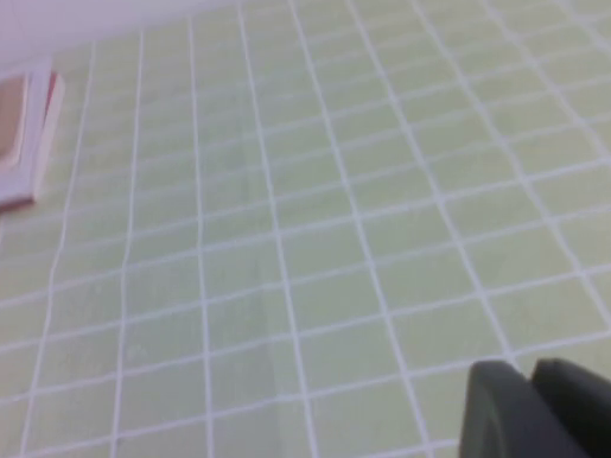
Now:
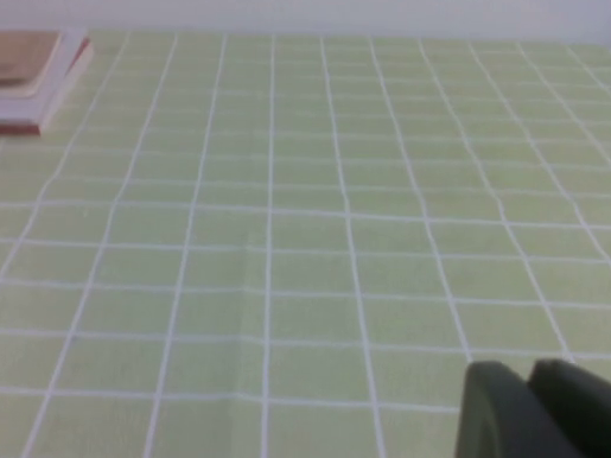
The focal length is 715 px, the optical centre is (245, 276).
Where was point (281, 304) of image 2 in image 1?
[310, 346]
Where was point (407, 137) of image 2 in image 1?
[401, 95]
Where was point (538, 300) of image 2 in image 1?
[574, 271]
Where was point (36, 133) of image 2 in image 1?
[31, 202]
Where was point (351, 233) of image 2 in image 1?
[365, 237]
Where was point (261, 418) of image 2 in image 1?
out of view
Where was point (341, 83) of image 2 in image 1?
[319, 45]
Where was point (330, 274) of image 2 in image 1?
[352, 296]
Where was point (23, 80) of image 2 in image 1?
[3, 150]
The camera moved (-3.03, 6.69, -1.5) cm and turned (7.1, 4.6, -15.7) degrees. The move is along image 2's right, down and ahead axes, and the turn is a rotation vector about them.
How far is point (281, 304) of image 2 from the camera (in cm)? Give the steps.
Same point in image 1: (310, 346)
Lens distortion: small
Without the rotation = (310, 346) rotated by (-7.1, -4.6, 15.7) degrees = (220, 443)
Disparity in y = 443 − 304 = 139 px
Pixels from centre = 443 − 276 = 167 px
Depth = (focal length × move down − pixels from centre × move ahead) / disparity = (715 × 6.69 − 167 × (-1.5)) / 139 = (4783.35 − (-250.5)) / 139 = 5033.85 / 139 = 36.2 cm
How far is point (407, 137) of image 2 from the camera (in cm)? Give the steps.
Same point in image 1: (401, 95)
Lens distortion: small
Without the rotation = (401, 95) rotated by (-7.1, -4.6, 15.7) degrees = (370, 227)
Disparity in y = 227 − 137 = 90 px
Pixels from centre = 227 − 276 = -49 px
Depth = (focal length × move down − pixels from centre × move ahead) / disparity = (715 × 6.69 − (-49) × (-1.5)) / 90 = (4783.35 − 73.5) / 90 = 4709.85 / 90 = 52.3 cm
